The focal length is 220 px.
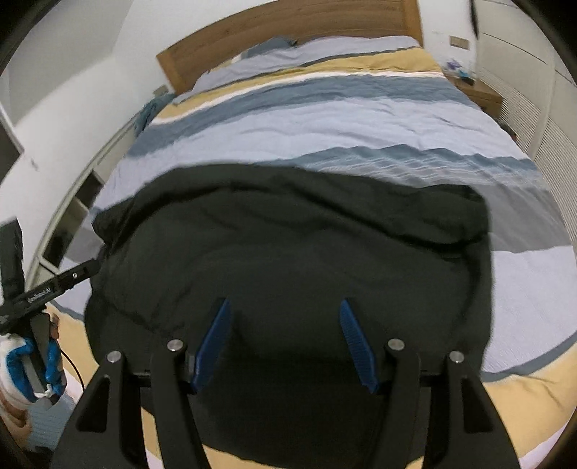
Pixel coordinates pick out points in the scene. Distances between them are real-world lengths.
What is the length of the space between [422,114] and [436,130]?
0.314 ft

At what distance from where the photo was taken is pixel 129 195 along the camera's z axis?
65.4cm

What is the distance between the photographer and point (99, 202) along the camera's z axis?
2.322ft

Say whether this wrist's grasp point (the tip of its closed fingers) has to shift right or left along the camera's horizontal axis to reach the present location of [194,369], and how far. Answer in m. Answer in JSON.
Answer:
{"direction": "left", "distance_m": 0.032}

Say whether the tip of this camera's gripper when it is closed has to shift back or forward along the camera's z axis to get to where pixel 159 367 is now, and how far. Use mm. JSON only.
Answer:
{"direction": "back", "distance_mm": 73}

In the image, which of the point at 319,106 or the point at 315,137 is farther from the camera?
the point at 319,106

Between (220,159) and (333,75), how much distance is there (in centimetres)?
66.5

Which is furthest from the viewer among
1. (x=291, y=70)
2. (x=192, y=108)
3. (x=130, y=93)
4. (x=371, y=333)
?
(x=130, y=93)

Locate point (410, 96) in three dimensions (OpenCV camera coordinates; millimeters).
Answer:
(418, -492, 535)

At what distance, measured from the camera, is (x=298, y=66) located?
0.873 m

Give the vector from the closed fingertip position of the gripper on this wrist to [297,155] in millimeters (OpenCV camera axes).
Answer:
(25, -233, 342)

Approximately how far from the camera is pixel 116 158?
1.328 metres

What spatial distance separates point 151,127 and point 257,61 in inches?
28.28

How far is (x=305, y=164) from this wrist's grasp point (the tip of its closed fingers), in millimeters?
378

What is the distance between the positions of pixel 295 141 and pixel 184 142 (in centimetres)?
48.7

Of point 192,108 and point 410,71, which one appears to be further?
point 192,108

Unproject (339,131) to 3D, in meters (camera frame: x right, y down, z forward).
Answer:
(0.130, -0.272, 0.481)

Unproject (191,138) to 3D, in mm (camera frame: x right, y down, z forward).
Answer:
(-358, -396, 724)

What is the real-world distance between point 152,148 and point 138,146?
0.517ft

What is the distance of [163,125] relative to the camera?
0.985 metres

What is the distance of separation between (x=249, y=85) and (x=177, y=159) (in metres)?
0.612

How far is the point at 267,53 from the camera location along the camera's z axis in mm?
938

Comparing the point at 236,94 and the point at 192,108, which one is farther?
the point at 192,108

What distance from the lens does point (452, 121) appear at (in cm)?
41.9

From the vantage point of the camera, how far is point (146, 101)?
1.436m

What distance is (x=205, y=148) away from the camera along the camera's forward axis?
632 millimetres

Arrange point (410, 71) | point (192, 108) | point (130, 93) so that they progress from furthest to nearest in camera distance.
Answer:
point (130, 93) → point (192, 108) → point (410, 71)
